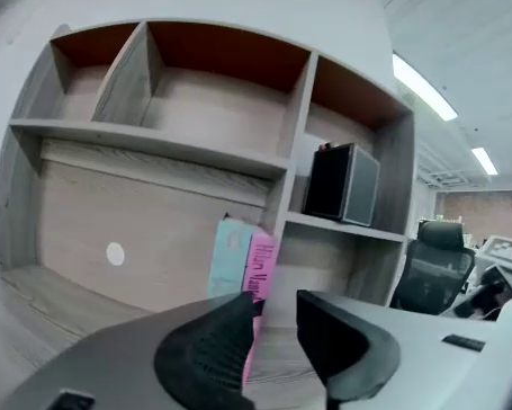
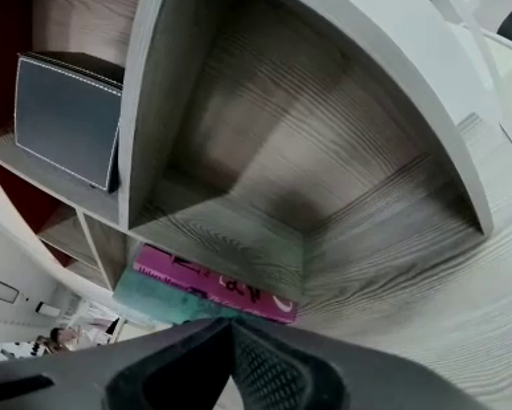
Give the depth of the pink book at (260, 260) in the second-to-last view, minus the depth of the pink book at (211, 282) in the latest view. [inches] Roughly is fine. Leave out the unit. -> -2
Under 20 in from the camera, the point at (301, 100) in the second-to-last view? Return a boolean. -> true
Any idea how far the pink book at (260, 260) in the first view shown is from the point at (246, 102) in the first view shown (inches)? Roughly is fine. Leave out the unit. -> 13
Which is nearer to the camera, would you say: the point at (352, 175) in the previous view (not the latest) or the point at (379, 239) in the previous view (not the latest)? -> point at (352, 175) in the previous view (not the latest)
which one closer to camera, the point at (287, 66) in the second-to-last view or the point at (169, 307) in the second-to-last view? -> point at (287, 66) in the second-to-last view
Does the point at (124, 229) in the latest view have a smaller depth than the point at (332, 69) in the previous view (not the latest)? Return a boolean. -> true
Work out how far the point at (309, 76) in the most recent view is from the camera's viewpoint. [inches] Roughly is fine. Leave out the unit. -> 7
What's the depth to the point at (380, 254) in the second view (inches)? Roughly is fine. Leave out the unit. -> 8
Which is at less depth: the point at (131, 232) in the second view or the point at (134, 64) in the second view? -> point at (134, 64) in the second view
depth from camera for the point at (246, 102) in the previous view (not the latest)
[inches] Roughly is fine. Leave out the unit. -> 13
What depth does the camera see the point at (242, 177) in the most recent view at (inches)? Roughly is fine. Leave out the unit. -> 11
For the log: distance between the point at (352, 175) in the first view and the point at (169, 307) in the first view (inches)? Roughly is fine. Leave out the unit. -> 17
